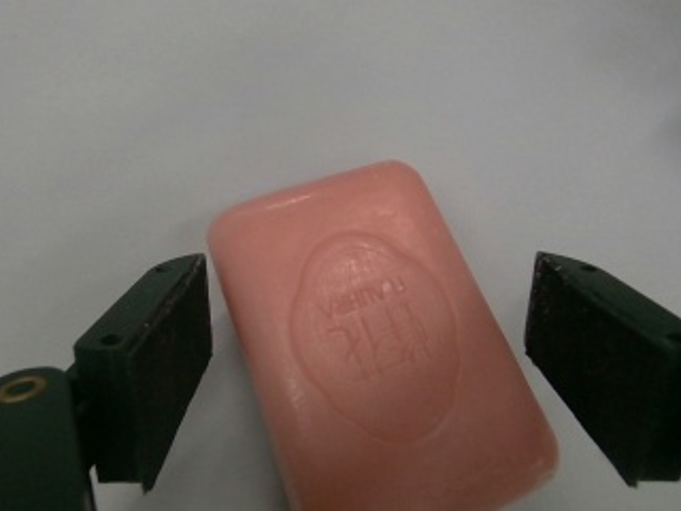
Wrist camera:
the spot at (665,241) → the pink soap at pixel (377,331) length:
100 millimetres
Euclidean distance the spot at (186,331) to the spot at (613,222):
125 millimetres
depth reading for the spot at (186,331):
81 millimetres
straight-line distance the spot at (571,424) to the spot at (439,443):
50 millimetres
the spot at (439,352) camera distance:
92 millimetres
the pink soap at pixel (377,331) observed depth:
93 millimetres
